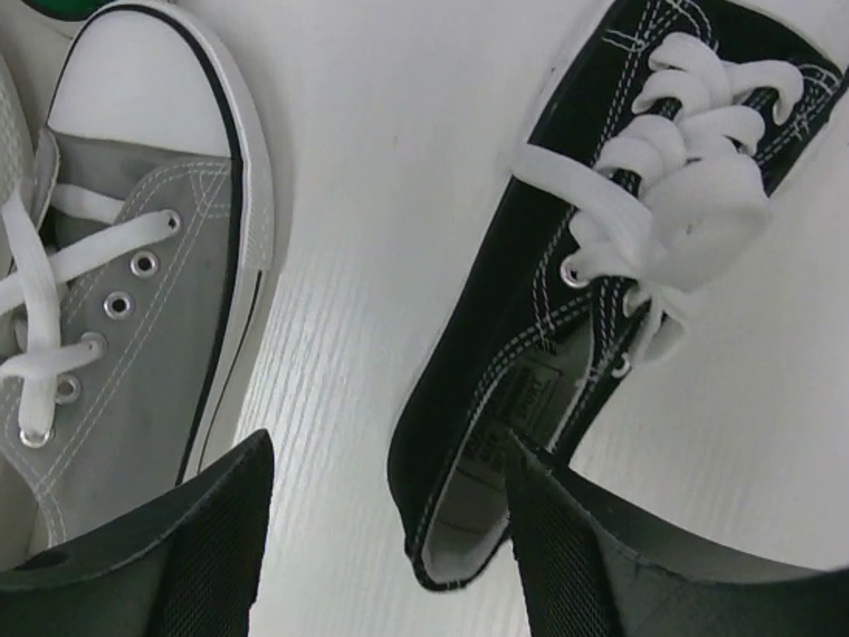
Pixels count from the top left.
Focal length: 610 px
Query: If your gaze crosses the photo side to side and lands on the grey shoe @ (95,366) earlier than the black shoe @ (594,267), which edge is it heading toward, right or left?
Result: Right.
Query: If a spotlight sweeping sideways lit the black shoe @ (594,267) first and then the grey shoe @ (95,366), which way was it moving, right or left?
Result: Left.
Query: Printing this photo line by line beginning at the top, would the grey shoe @ (95,366) start printing earlier than the black shoe @ (594,267)?
Result: No.
